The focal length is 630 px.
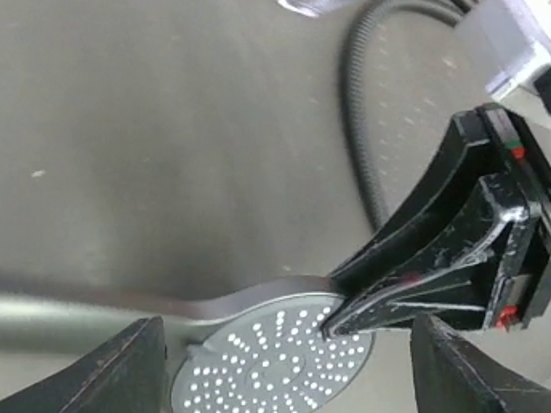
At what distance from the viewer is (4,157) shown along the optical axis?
319mm

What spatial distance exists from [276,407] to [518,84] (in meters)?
0.218

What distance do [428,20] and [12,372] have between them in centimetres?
42.9

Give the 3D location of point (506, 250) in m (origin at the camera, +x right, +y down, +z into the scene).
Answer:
(0.095, 0.018, 0.255)

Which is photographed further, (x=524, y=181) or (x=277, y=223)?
(x=277, y=223)

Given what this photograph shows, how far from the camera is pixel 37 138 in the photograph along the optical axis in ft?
1.085

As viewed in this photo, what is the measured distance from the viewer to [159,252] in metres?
0.363

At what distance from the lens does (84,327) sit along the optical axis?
234 millimetres

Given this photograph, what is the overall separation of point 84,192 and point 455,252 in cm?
19.8

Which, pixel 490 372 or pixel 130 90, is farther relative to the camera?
pixel 130 90

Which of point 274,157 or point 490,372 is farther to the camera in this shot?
point 274,157

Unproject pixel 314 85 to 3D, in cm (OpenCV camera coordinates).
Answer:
(2.8, -8.6, 45.4)

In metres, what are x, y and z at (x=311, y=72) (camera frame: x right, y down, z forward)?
(0.026, -0.095, 0.454)

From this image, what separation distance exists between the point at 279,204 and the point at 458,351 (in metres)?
0.306

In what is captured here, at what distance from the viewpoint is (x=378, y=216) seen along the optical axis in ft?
1.522

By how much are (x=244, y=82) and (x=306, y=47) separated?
66 millimetres

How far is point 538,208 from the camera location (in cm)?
24.1

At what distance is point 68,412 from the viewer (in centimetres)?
8.8

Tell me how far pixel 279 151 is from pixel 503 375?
0.331 metres

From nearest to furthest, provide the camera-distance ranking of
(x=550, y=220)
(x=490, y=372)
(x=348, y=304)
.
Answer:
1. (x=490, y=372)
2. (x=550, y=220)
3. (x=348, y=304)

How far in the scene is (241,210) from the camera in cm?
40.2

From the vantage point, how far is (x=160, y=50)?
383 millimetres

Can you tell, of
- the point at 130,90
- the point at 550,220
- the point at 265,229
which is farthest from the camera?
the point at 265,229
